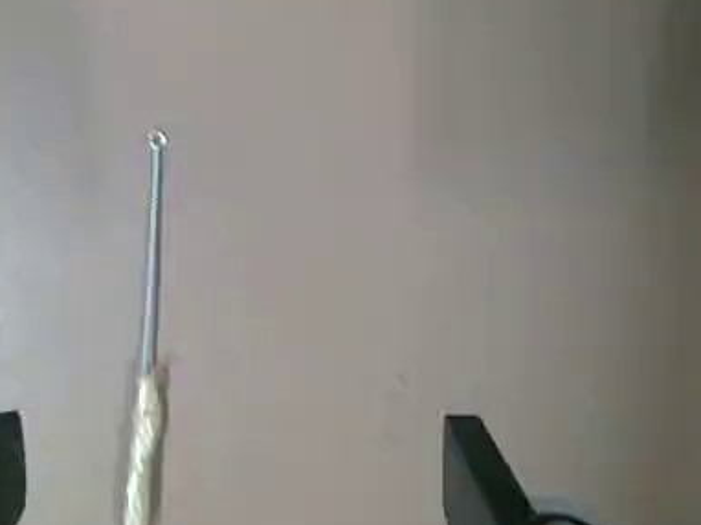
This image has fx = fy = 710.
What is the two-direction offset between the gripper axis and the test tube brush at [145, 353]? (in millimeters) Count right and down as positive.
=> [-52, 47]
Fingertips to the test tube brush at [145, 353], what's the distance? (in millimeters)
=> 177
